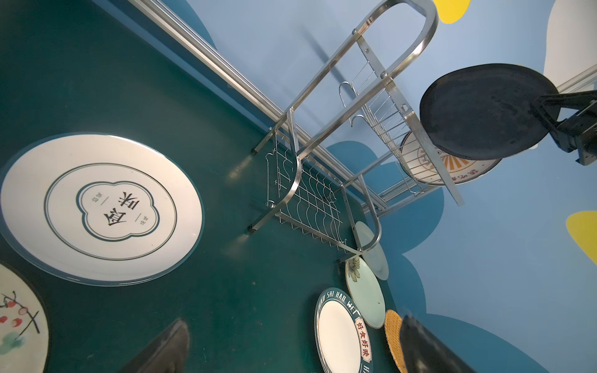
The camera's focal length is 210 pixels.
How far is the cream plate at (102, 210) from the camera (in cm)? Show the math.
True span ≈ 18.5 cm
Opposite edges: (101, 134), (101, 285)
Span in the image = 285 - 134 = 151 px
Distance from the camera = focal length × true span / span in the image = 210 × 18.5 / 151 = 25.7 cm
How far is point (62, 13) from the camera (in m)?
0.336
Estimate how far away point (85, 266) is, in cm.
21.8
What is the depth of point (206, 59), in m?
0.452
